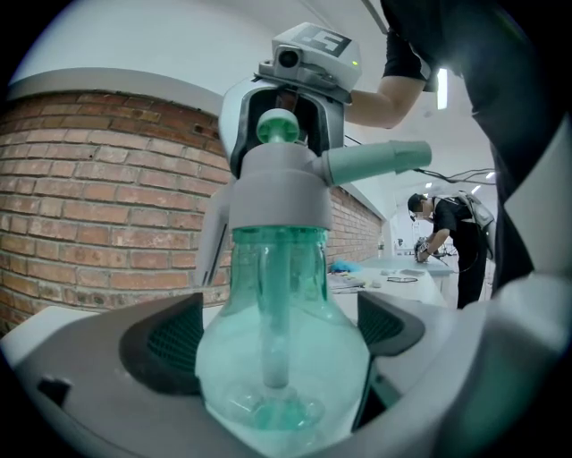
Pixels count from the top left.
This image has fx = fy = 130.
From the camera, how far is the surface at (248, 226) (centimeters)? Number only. 7.6
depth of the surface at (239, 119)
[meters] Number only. 0.081
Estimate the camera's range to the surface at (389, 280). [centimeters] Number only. 55.6
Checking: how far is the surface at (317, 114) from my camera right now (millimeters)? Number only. 97
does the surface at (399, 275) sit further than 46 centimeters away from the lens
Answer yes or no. Yes.
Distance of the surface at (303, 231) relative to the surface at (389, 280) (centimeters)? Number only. 75.5
